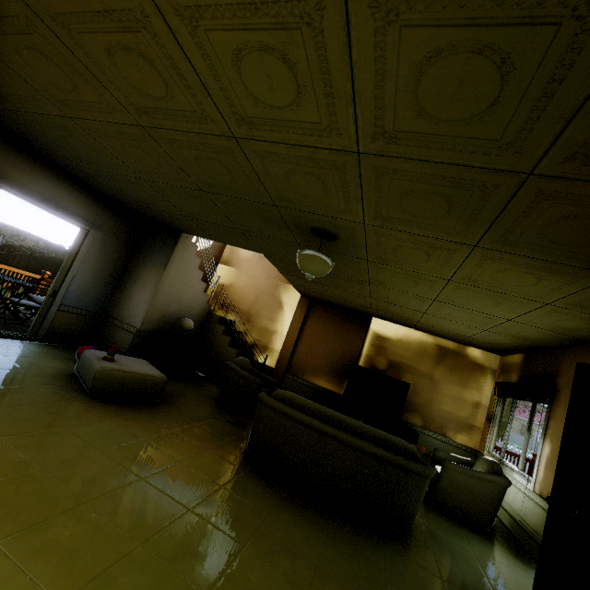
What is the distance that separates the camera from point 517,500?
4.33 m

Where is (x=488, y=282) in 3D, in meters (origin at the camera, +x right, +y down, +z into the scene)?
(2.11, -0.14, 3.23)

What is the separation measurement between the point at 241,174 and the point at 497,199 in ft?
7.03

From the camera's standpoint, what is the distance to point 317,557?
89.0 inches

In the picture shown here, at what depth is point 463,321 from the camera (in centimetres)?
502

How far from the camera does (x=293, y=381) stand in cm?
766

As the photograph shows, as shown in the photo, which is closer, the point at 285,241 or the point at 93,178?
the point at 285,241

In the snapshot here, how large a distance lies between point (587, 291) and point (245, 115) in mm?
3300

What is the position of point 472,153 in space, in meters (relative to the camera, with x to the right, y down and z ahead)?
(1.01, -0.81, 1.68)

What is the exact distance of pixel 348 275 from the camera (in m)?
4.80

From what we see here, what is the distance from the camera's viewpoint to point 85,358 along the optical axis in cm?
410

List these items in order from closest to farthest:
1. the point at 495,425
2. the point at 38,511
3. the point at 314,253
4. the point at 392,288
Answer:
1. the point at 38,511
2. the point at 314,253
3. the point at 392,288
4. the point at 495,425

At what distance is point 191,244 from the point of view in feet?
21.0

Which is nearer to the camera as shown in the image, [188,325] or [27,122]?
[27,122]

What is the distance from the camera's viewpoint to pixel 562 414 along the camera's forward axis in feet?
12.9

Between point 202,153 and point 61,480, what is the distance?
282cm

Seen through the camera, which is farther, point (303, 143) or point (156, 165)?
point (156, 165)

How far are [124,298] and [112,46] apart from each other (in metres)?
5.01

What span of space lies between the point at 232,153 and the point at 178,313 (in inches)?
192

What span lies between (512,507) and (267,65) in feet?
20.5

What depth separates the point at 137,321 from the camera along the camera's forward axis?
18.9 ft

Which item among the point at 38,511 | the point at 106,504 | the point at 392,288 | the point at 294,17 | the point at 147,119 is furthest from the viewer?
the point at 392,288

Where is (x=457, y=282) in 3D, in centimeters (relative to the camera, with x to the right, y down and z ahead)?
(194, -15, 352)
